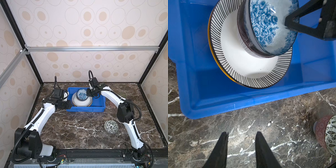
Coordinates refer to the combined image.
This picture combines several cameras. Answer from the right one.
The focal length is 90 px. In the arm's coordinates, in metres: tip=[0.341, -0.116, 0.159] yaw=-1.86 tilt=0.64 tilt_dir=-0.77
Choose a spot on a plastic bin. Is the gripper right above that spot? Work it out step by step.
Plastic bin: pixel (239, 105)
Going straight down, the gripper lands at: (221, 111)
Gap right in the image ≈ 0.016 m
Gap up in the image ≈ 0.024 m
Image right, in the arm's axes = (cos(yaw), sin(yaw)) = (cos(-1.86), sin(-1.86)) = (-0.285, -0.958)
Image up, in the arm's axes = (-sin(yaw), cos(yaw)) = (0.958, -0.285)
Move = gap right × image right + gap up × image up = 0.016 × (-0.285, -0.958) + 0.024 × (0.958, -0.285) = (0.018, -0.022) m
Goal = tip + move = (0.341, -0.116) + (0.018, -0.022) = (0.359, -0.138) m
Distance to move = √(0.018² + (-0.022)²) = 0.028 m
Lined up (within 0.02 m)? 0.028 ≥ 0.02, so no
